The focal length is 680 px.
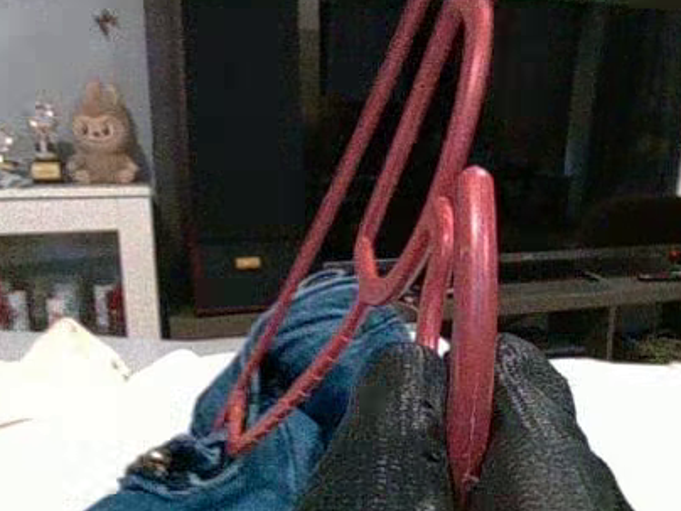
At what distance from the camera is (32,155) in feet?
5.293

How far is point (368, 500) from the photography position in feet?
0.203

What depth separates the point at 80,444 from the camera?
46.9 cm

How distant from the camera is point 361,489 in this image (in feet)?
0.207

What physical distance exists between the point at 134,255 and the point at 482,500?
4.432 feet

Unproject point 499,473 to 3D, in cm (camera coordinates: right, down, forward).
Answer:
(1.6, 2.2, 6.6)

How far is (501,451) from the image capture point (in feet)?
0.226

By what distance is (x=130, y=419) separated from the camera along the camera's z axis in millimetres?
515

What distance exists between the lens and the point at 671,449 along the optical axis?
0.482 meters

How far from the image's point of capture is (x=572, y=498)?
0.200 ft

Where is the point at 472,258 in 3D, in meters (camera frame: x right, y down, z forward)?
(0.016, 0.000, 0.078)

